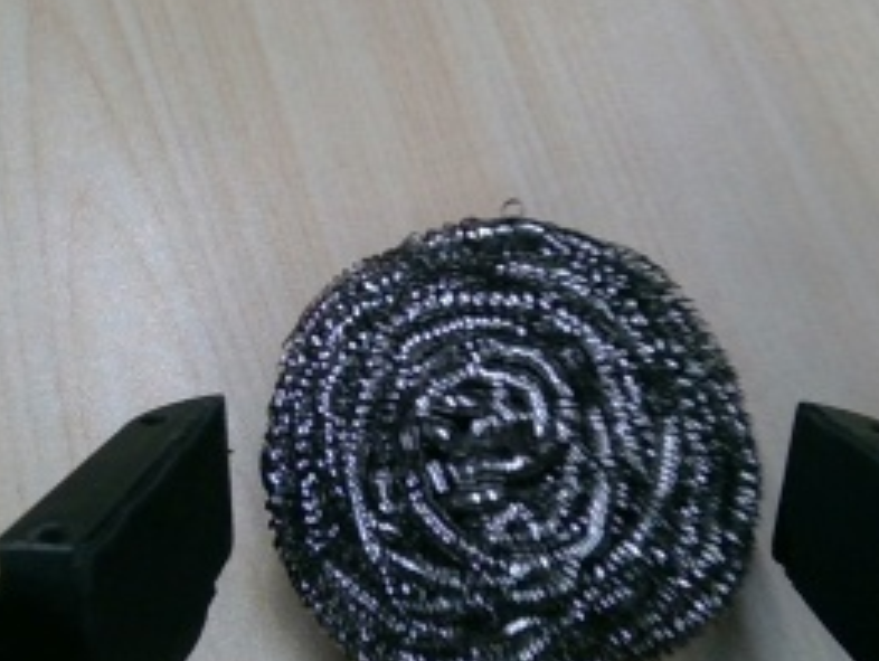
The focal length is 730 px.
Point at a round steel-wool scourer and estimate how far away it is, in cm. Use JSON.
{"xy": [511, 468], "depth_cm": 7.9}
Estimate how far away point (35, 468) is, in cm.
11.9
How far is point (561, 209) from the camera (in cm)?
12.3
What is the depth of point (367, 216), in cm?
12.4
